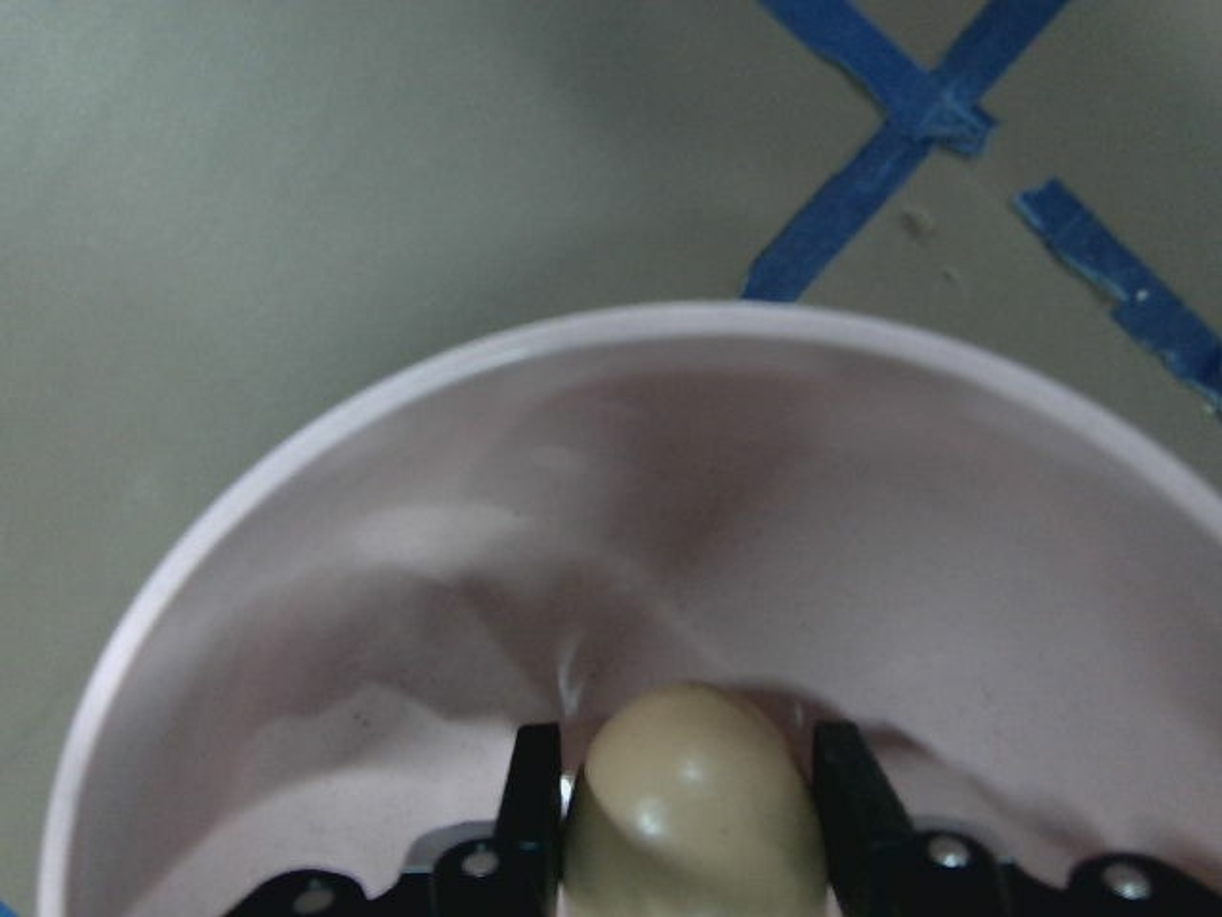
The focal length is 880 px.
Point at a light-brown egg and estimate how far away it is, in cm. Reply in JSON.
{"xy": [695, 833], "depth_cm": 12.4}
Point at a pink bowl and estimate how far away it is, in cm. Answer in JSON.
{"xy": [382, 575], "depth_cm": 14.7}
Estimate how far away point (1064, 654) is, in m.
0.143
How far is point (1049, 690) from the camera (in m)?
0.146
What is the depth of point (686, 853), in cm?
12.3
